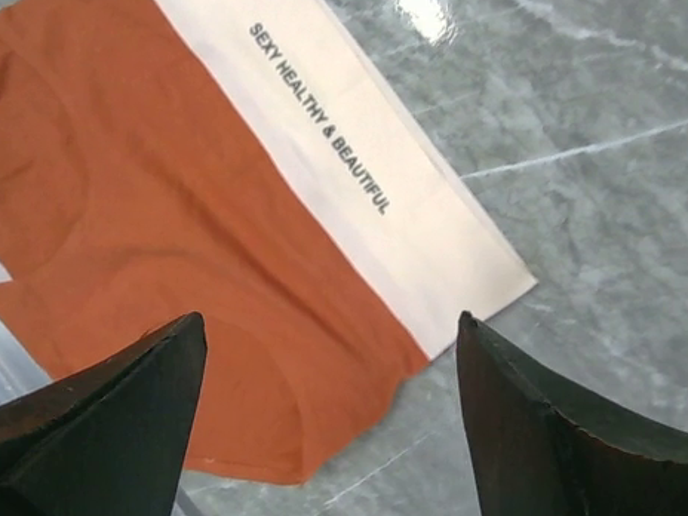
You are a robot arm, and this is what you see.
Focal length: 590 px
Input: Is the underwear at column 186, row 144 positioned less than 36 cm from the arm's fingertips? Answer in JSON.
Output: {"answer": true}
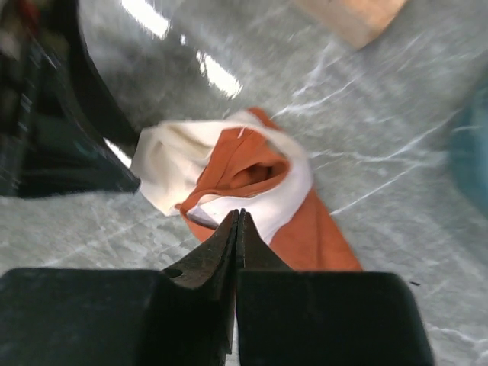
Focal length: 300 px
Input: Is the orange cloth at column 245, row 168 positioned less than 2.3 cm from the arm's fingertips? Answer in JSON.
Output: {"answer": false}
